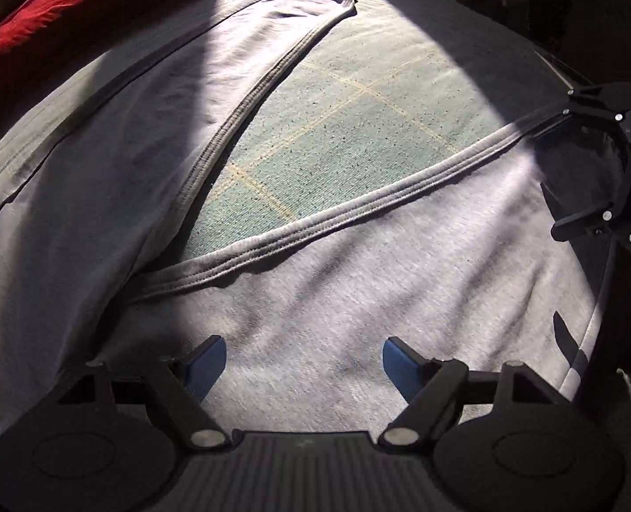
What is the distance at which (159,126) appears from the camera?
0.861 feet

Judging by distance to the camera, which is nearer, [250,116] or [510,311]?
[510,311]

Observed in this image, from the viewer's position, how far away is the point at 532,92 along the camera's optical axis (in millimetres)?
343

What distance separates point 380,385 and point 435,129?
0.229 meters

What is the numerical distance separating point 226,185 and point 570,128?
0.422 meters

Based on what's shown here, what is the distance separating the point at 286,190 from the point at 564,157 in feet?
1.009

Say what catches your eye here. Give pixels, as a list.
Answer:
- red cushion (30,24)

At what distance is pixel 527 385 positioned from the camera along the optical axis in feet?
0.247

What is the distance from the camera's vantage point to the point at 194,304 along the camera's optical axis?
18.5 centimetres

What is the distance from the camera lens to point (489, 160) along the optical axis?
25.8 centimetres

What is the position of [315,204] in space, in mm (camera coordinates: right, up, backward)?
(0, 36, -227)

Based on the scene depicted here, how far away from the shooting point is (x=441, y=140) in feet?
0.881

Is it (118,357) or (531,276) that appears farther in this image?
(531,276)

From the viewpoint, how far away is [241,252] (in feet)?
0.655

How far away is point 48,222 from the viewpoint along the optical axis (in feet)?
0.695

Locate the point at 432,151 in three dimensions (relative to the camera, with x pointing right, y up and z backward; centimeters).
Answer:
(10.0, 8.9, -26.1)

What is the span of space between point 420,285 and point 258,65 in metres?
0.275

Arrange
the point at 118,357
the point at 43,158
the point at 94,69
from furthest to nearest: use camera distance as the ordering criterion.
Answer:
1. the point at 94,69
2. the point at 43,158
3. the point at 118,357
